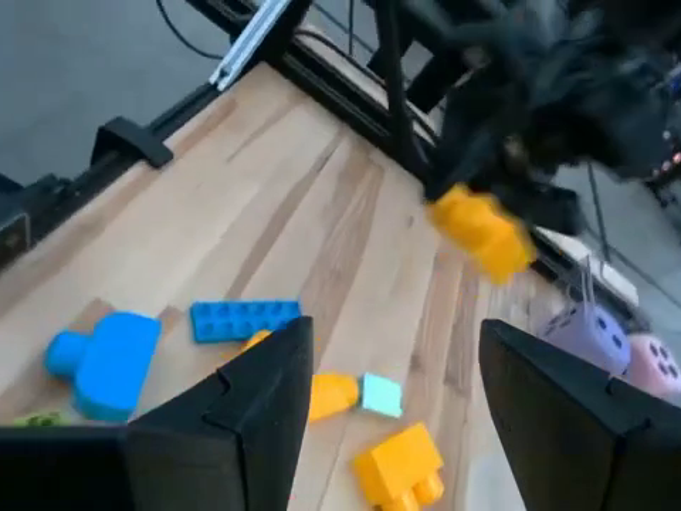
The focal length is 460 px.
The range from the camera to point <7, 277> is 31.1 cm.
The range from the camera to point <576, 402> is 6.6 cm.
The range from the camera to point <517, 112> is 27.6 cm.
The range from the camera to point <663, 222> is 428.5 cm.
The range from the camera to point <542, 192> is 34.1 cm.
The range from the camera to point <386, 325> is 47.2 cm.
